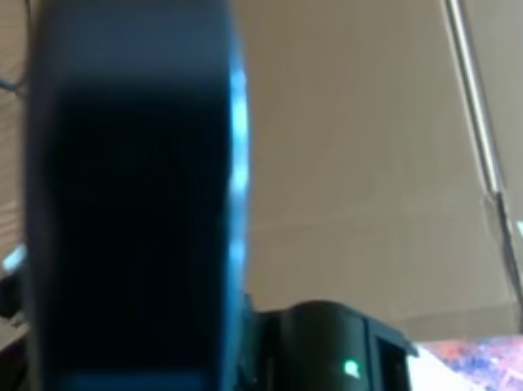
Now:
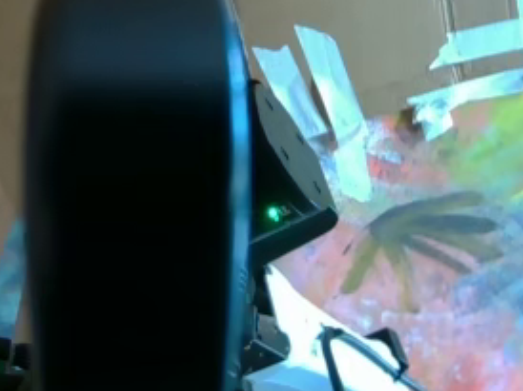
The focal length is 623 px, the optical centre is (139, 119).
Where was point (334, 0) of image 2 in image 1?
out of view
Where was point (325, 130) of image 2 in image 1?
out of view
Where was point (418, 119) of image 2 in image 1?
out of view
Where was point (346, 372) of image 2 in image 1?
out of view
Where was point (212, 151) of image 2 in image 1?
on the gripper
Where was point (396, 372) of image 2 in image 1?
out of view
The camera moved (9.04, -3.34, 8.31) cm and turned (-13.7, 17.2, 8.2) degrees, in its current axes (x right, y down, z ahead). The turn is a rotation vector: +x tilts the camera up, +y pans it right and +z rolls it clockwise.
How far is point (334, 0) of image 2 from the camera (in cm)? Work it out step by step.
Same point in image 1: out of view, so can't triangulate
Depth ≈ 90.7 cm
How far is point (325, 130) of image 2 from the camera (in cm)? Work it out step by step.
Same point in image 1: out of view, so can't triangulate
Depth ≈ 99.1 cm
